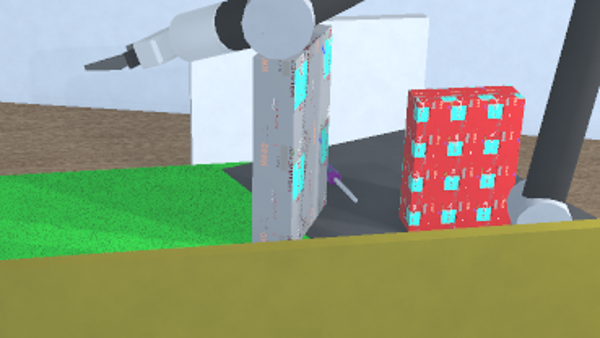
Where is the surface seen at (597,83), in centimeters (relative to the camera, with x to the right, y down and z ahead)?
(34.8, -10.0, 126.5)

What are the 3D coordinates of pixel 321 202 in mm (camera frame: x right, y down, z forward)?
(33, 52, 1659)

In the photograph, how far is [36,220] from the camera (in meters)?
1.617

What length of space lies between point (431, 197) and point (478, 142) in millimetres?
107

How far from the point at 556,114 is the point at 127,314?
558mm

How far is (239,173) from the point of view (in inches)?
70.54

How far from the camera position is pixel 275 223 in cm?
152.1

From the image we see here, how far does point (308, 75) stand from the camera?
1485 millimetres

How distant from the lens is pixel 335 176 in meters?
1.746

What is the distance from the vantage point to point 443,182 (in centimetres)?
158.1

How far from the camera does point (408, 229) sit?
1604 mm

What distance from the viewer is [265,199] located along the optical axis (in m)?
1.511

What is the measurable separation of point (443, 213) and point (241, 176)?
36.2 centimetres

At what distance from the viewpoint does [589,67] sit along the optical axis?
124.9cm

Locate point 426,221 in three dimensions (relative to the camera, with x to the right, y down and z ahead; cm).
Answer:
(18.9, 7.9, 160.3)
